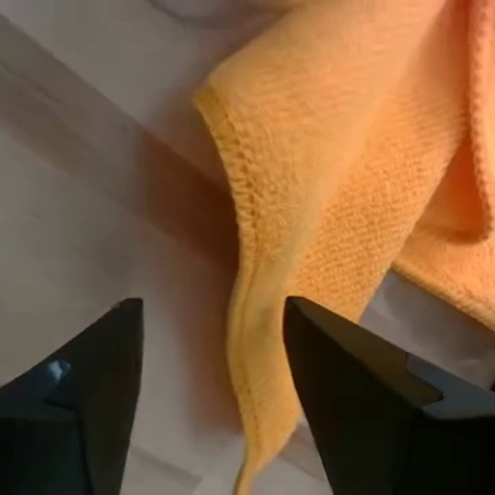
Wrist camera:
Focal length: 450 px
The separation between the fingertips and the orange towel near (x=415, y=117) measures 7 cm.
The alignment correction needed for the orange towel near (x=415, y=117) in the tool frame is 5 cm right and 5 cm up.
